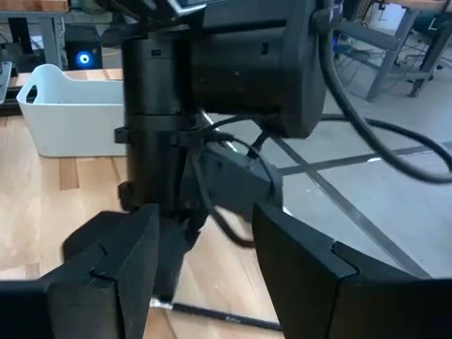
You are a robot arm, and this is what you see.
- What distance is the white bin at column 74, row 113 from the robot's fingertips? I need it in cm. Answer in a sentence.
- The gap is 30.8 cm.
